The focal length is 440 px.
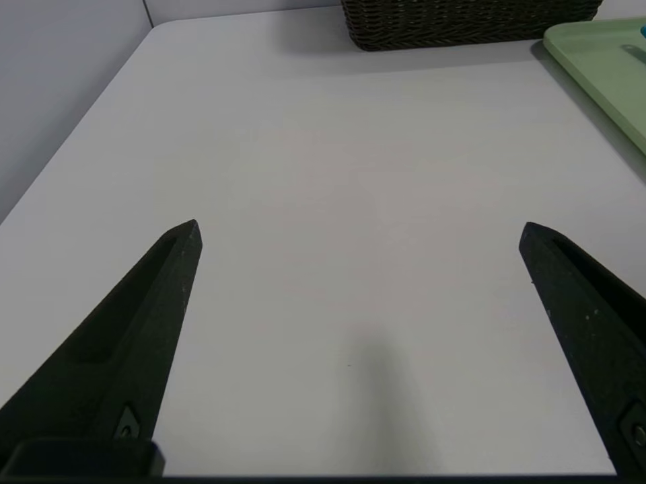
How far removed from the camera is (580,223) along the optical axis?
0.800ft

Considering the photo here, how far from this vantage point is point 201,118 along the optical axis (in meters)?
0.37

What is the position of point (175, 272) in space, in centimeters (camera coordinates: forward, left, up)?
(10.0, 3.4, -0.7)

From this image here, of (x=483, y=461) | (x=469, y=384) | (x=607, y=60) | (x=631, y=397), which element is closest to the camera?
(x=631, y=397)

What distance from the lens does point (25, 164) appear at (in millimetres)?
348

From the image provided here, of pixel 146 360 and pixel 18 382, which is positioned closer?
pixel 146 360

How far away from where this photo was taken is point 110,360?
0.239 ft

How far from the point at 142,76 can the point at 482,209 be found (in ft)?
1.23

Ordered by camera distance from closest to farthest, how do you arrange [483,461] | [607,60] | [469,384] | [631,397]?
[631,397] → [483,461] → [469,384] → [607,60]

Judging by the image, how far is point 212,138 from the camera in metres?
0.35

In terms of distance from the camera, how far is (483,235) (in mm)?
245

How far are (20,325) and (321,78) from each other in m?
0.31

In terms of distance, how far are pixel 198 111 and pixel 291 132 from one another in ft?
0.32

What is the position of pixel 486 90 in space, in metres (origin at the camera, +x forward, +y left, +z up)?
(0.363, -0.137, 0.128)

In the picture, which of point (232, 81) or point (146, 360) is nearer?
point (146, 360)

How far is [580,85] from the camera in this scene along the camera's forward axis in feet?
1.16

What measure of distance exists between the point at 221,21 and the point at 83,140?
0.28 metres

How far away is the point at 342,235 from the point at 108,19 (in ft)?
1.34

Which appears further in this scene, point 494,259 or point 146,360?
point 494,259

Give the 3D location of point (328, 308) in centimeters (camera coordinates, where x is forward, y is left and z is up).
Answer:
(22.0, -0.3, -3.4)

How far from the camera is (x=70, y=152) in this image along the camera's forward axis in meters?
0.35

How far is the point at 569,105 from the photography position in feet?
1.09

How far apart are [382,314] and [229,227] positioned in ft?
0.37
